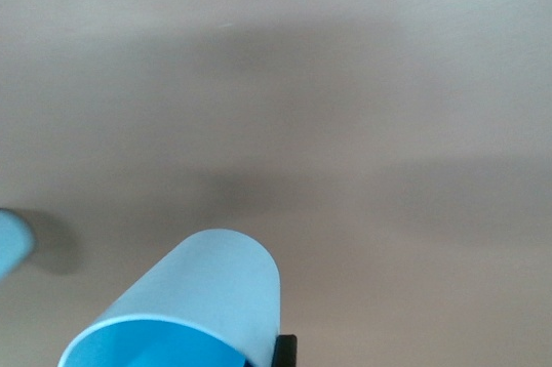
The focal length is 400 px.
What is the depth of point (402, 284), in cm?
35.7
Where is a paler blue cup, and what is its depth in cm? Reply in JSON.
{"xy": [171, 339], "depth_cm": 19.0}
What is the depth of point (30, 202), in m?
0.38
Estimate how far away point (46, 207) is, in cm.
38.3
